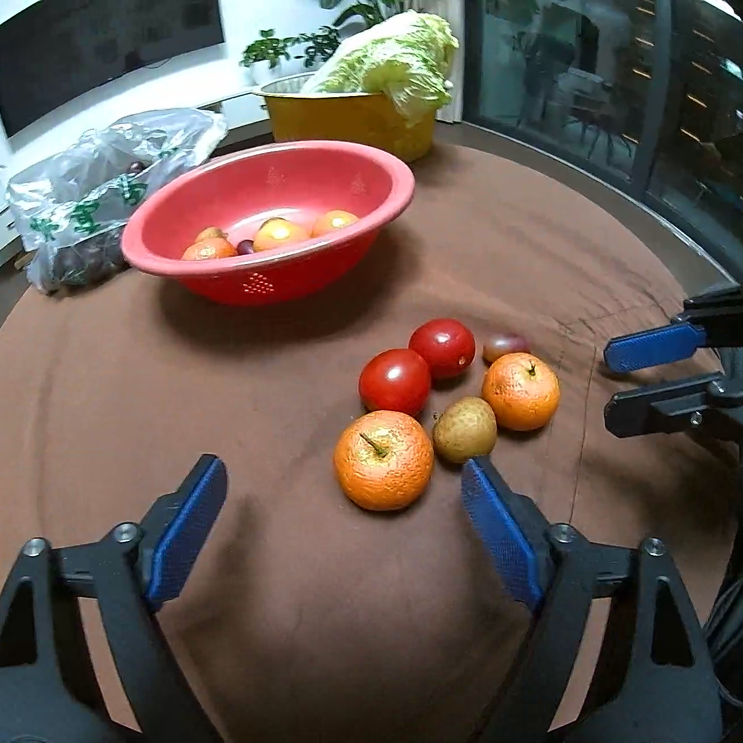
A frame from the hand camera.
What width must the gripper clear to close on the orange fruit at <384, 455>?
1.5 inches
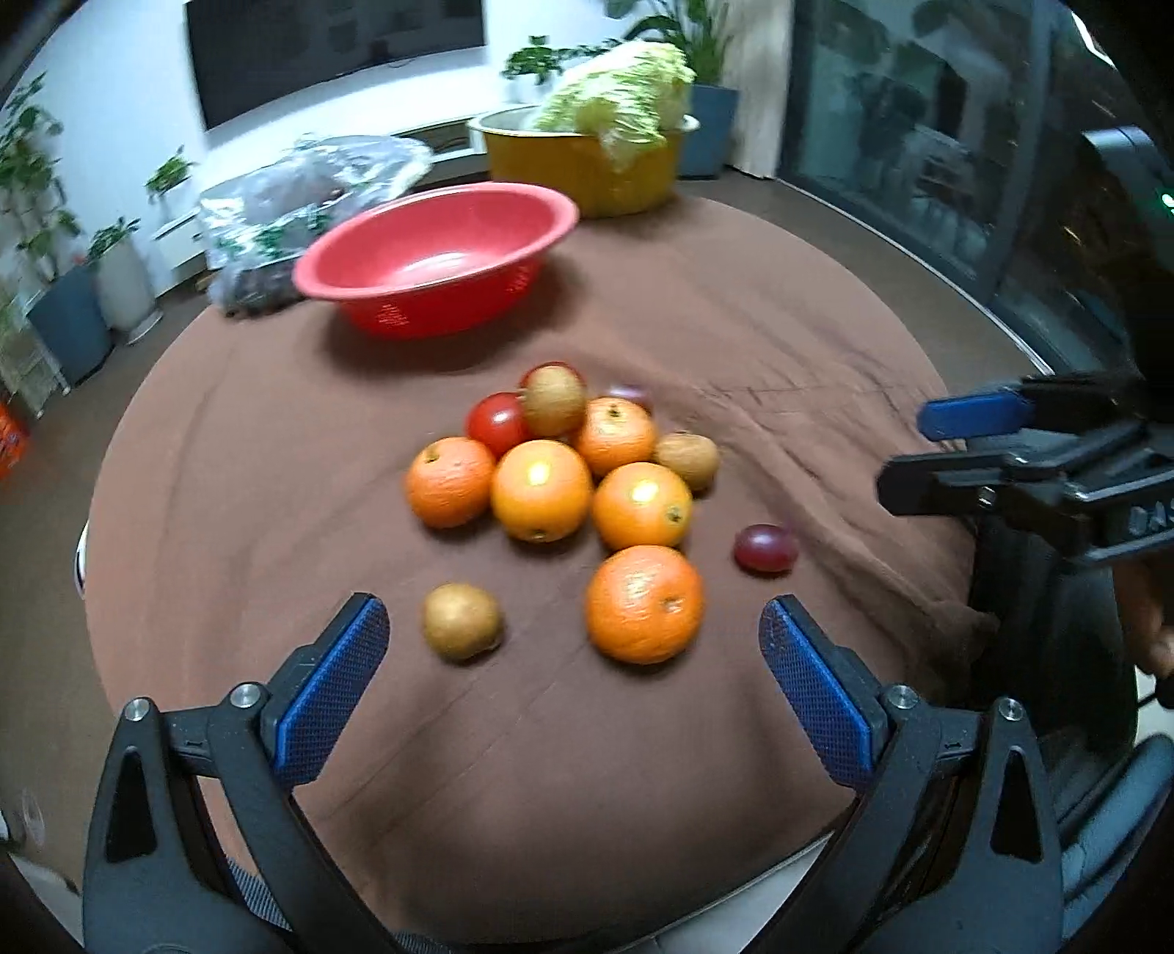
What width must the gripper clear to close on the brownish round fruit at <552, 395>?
1.0 inches
